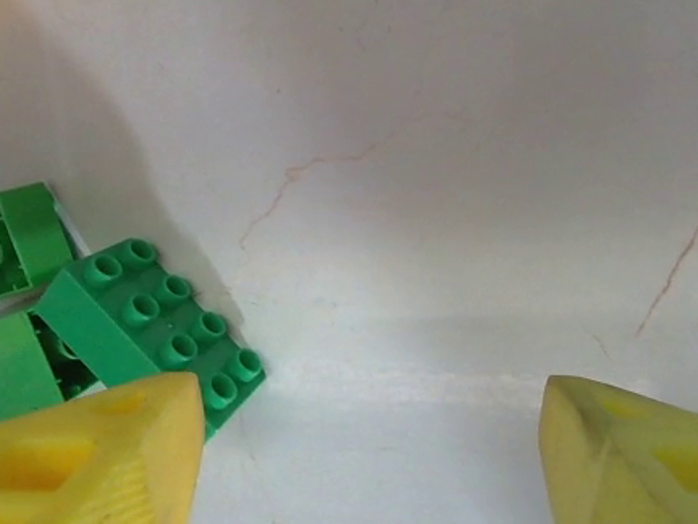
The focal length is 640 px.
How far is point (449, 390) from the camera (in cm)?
18.2
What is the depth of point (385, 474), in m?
0.19
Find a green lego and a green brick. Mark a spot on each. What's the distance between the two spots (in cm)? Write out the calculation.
Green lego: pixel (128, 316), depth: about 17.7 cm
Green brick: pixel (13, 364), depth: about 19.0 cm
Difference across the image: about 4.4 cm
Depth difference = 19.0 - 17.7 = 1.3 cm
Total distance = sqrt(difference across the image^2 + depth difference^2) = sqrt(4.4^2 + 1.3^2) = 4.6 cm
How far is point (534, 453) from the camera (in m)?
0.18
